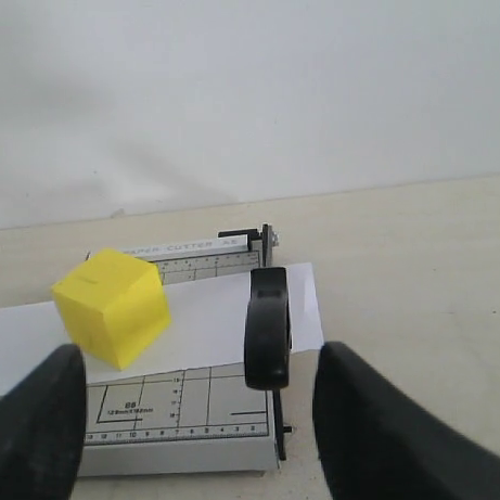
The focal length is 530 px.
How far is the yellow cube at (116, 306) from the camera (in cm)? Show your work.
True size ≈ 8.3 cm
Edge pixels: (82, 263), (147, 345)
Size in the image = √((147 − 82)² + (345 − 263)²) = 105 px
Distance = focal length × true size ÷ size in the image = 530 × 8.3 ÷ 105 = 41.9 cm
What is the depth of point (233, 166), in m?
0.633
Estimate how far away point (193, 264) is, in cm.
51.0
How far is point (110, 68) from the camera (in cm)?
57.9
